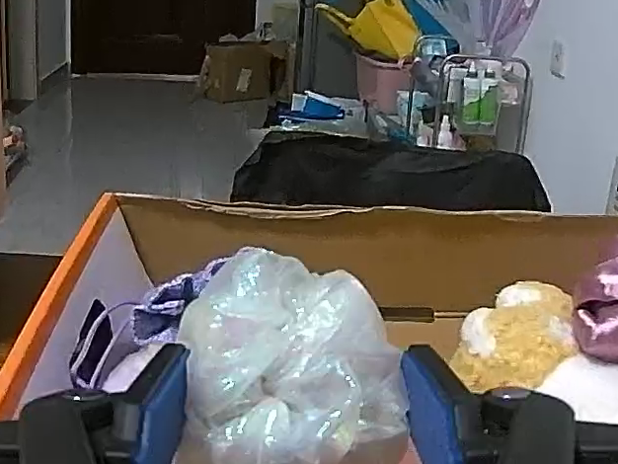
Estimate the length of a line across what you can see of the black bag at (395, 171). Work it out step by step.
True span ≈ 45.6 cm
Endpoints: (241, 167), (537, 176)
Apparent span = √((537 − 241)² + (176 − 167)²) = 296 px
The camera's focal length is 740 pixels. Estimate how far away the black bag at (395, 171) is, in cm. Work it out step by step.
Distance from the camera = focal length × true span ÷ apparent span = 740 × 45.6 ÷ 296 = 114.0 cm
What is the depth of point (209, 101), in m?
4.050
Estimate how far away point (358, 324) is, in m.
0.146
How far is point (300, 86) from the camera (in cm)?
313.0
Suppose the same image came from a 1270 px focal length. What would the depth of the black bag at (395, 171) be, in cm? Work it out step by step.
Distance from the camera = focal length × true span ÷ apparent span = 1270 × 45.6 ÷ 296 = 195.6 cm
